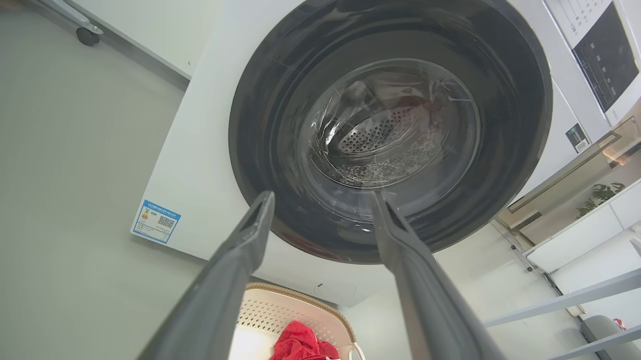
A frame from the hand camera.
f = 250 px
Under 240 millimeters from the camera, the red garment at [300, 342]?
[A] No
[B] Yes

[A]

In this picture, how far from the camera is the surface at [200, 99]?
[A] 135 millimeters
[B] 372 millimeters
[C] 266 millimeters
[D] 189 millimeters

[B]

How much is the distance from the red garment at [300, 342] to the surface at [153, 247]?
[A] 594 millimeters
[B] 382 millimeters

[B]

Check whether the surface at [80, 331] lies at a greater depth than the surface at [109, 245].
[A] No
[B] Yes

[A]

How far into the scene is the surface at [354, 231], counting from the camera?
[A] 519 millimeters
[B] 274 millimeters

[A]

From where this photo was taken, how far away is the surface at [576, 54]?
[A] 319 millimeters
[B] 638 millimeters

[A]

How far off is the surface at [320, 182] from whoever took this picture?
[A] 166 millimeters
[B] 486 millimeters
[C] 237 millimeters
[D] 340 millimeters

[B]

I want to know how far the surface at [153, 247] is from the camera.
[A] 805 millimeters
[B] 531 millimeters

[B]

